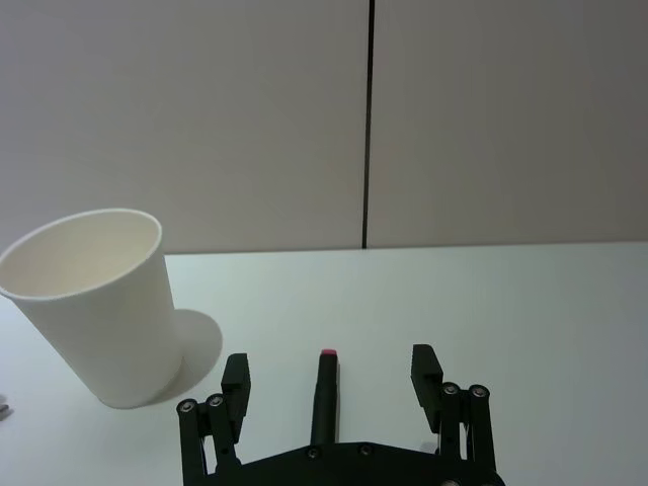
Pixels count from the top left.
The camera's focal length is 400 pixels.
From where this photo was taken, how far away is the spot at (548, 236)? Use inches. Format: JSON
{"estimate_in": 15.9}

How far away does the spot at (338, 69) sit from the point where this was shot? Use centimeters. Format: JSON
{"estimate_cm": 31.4}

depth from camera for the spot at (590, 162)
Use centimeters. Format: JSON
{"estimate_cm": 36.0}

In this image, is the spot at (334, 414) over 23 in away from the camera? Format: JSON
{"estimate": false}

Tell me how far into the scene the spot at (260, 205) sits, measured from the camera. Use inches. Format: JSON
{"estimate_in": 15.3}

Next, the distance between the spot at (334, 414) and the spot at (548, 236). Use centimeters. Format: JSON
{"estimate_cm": 29.1}

